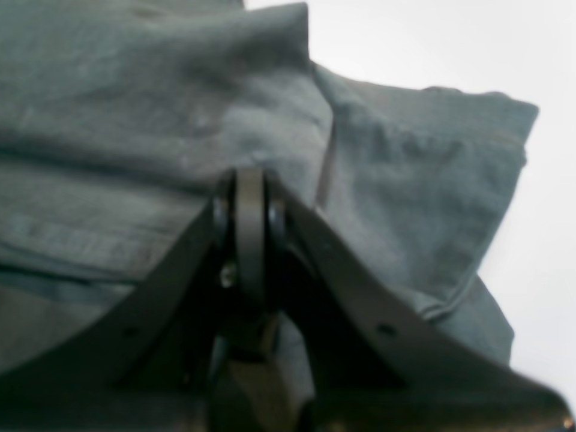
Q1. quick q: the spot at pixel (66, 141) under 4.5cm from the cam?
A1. no

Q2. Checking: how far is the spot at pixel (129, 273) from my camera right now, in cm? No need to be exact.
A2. roughly 10cm

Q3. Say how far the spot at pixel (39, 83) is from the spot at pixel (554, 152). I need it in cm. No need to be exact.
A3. roughly 25cm

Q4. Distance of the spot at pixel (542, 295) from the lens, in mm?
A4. roughly 175mm

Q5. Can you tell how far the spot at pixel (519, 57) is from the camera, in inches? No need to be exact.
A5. roughly 8in

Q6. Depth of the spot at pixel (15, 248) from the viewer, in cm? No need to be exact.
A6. roughly 10cm

